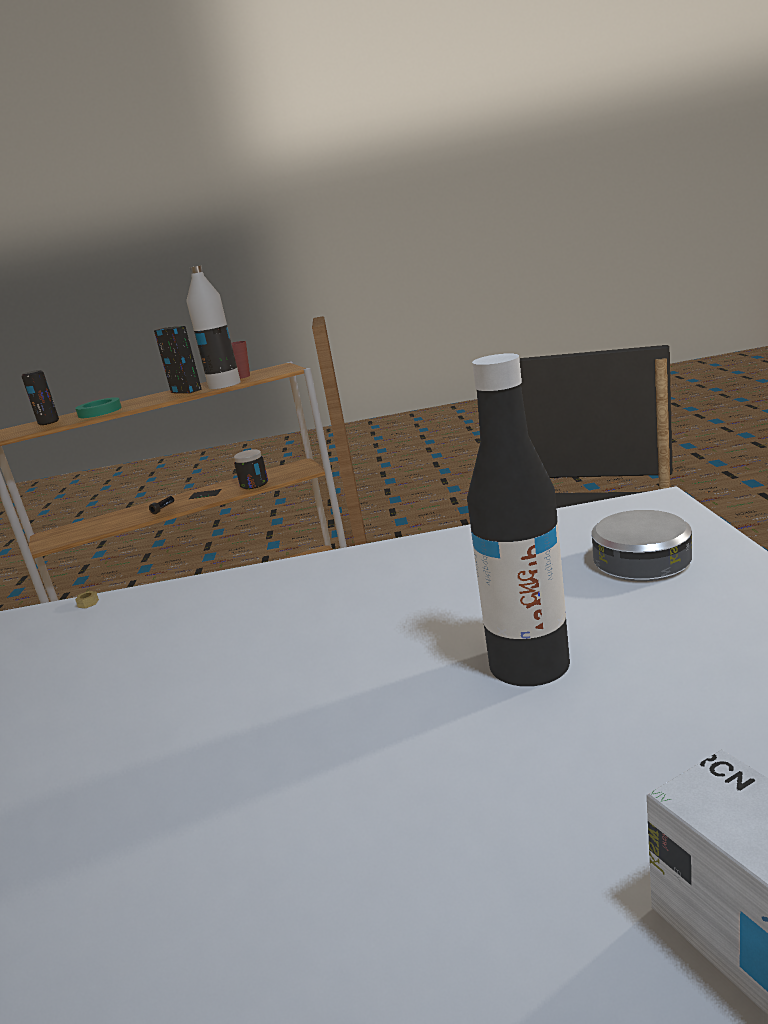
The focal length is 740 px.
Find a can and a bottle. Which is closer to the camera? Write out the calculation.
Can: pixel (642, 545), depth ≈ 62.9 cm
Bottle: pixel (515, 536), depth ≈ 48.8 cm
Depths: 48.8 < 62.9
Closer to the camera: bottle
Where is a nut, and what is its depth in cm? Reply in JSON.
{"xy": [87, 599], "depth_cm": 78.1}
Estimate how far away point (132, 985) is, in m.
0.362
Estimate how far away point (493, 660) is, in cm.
54.3
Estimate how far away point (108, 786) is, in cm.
50.6
